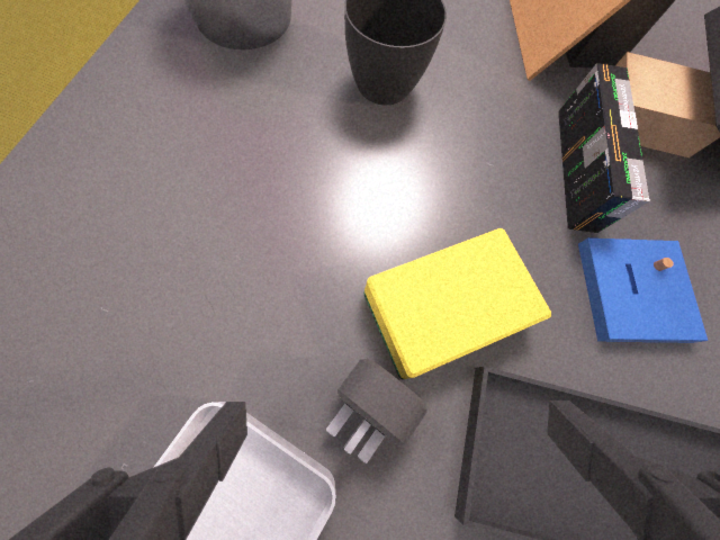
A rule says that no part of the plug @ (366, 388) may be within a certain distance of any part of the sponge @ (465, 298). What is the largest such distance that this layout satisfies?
Approx. 0.7cm.

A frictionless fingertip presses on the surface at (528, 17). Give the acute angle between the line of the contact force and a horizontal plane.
Approx. 27 deg.

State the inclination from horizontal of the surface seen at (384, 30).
Approx. 76 deg.

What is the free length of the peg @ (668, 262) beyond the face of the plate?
Approx. 0.8cm.

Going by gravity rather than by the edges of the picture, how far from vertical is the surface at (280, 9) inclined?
Approx. 6 deg.

